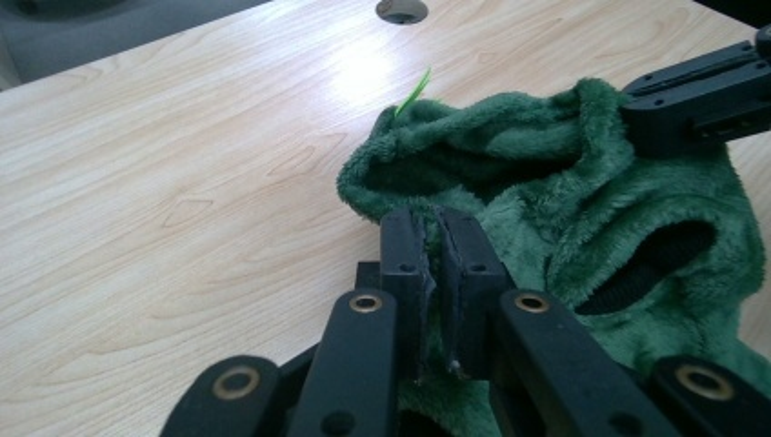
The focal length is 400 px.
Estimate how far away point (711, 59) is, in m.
0.14
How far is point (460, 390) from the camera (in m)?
0.10
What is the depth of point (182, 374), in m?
0.19
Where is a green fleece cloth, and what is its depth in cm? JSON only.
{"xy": [622, 232], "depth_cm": 13.8}
